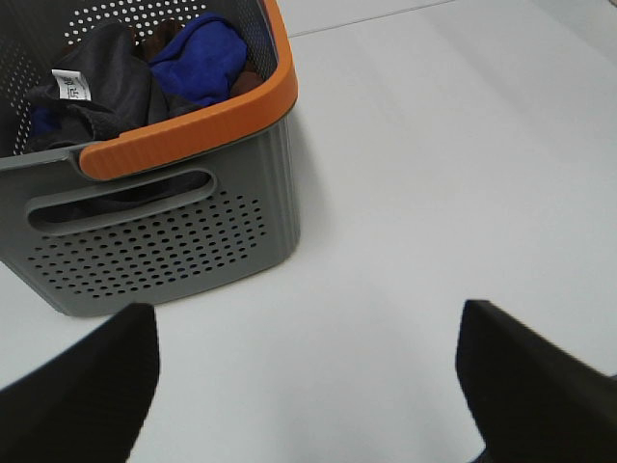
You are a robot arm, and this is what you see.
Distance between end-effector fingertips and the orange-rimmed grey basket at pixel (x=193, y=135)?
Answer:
Looks like 7.6 inches.
